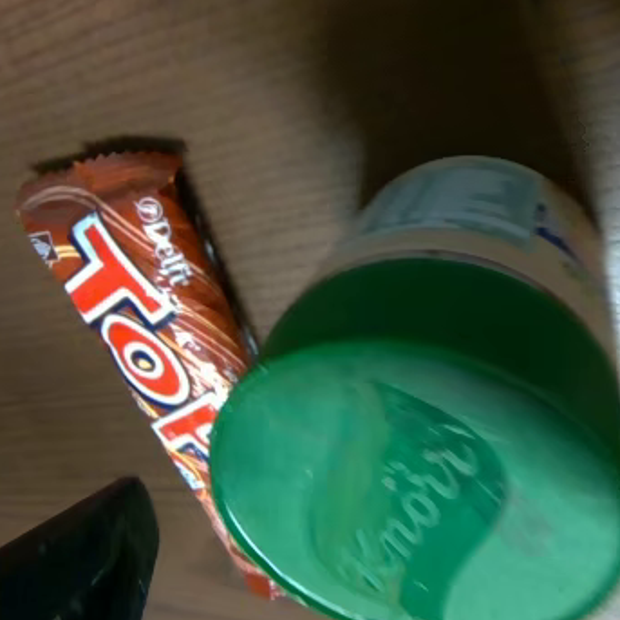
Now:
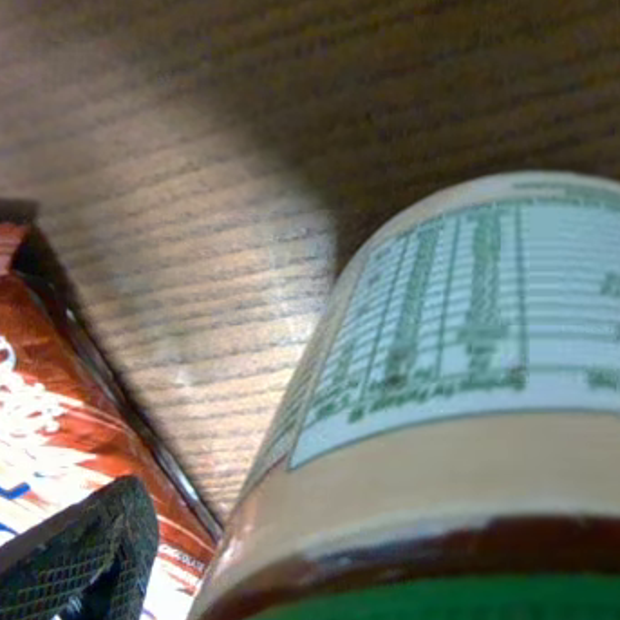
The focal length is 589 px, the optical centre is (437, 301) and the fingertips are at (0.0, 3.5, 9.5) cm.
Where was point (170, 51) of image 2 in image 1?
[278, 55]
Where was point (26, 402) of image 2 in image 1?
[173, 263]
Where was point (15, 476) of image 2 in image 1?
[159, 314]
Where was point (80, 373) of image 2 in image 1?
[203, 253]
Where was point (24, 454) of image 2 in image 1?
[167, 298]
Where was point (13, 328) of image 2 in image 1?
[172, 214]
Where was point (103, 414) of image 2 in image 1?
[213, 283]
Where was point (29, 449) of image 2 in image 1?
[171, 295]
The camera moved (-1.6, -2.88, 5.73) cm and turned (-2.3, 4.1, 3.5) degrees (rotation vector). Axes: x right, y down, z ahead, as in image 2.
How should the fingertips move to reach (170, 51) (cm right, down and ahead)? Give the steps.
Same point in image 1: (278, 55)
Lens distortion: small
Corrected for the turn = (278, 55) rotated by (2.3, -4.1, -3.5) degrees = (212, 33)
Disparity in x = 212 − 170 = 42 px
Pixels from centre = 212 − 437 = -225 px
Depth = (focal length × move right − pixels from centre × move ahead) / disparity = (589 × (-1.6) − (-225) × 5.73) / 42 = (-942.4 − (-1289.25)) / 42 = 346.85 / 42 = 8.3 cm
Right of the camera = (x − centre x) × depth / focal length = (170 − 437) × 8.3 / 589 = -3.8 cm
Down from the camera = (y − centre y) × depth / focal length = (51 − 301) × 8.3 / 589 = -3.5 cm
From the fingertips = (right, down, depth) − fingertips = (-3.8, -3.5, 8.3) − (0.0, 3.5, 9.5) = (-3.8, -7.0, -1.2) cm
If I closed now, would that point be between the fingertips? no
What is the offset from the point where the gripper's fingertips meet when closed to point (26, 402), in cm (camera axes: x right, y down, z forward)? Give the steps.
Same point in image 1: (173, 263)
Lens distortion: small
Corrected for the turn = (173, 263) rotated by (2.3, -4.1, -3.5) degrees = (117, 256)
Disparity in y = 256 − 402 = -146 px
Pixels from centre = 256 − 301 = -45 px
Depth = (focal length × move down − pixels from centre × move ahead) / disparity = (589 × (-2.88) − (-45) × 5.73) / (-146) = (-1696.32 − (-257.85)) / (-146) = -1438.47 / (-146) = 9.9 cm
Right of the camera = (x − centre x) × depth / focal length = (26 − 437) × 9.9 / 589 = -6.9 cm
Down from the camera = (y − centre y) × depth / focal length = (402 − 301) × 9.9 / 589 = 1.7 cm
From the fingertips = (right, down, depth) − fingertips = (-6.9, 1.7, 9.9) − (0.0, 3.5, 9.5) = (-6.9, -1.8, 0.4) cm
If I closed now, would that point be between the fingertips? no
